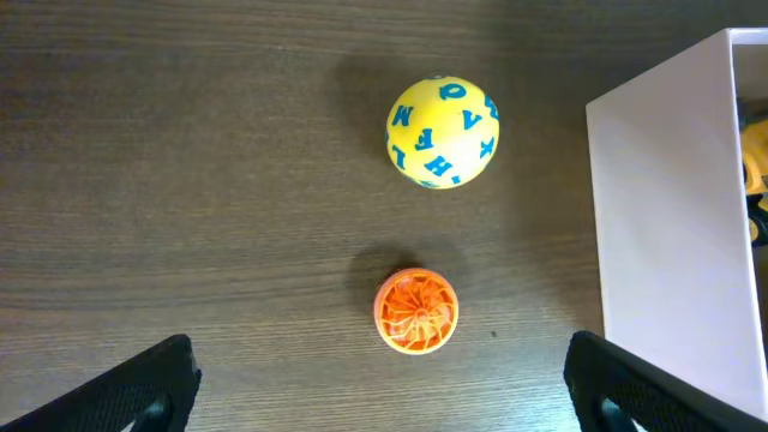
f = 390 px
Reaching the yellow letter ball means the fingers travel 3.2cm right, 3.1cm up and 13.7cm forward.
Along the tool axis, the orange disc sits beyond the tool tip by 11.6cm.
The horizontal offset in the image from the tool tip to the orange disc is 2.0cm right.
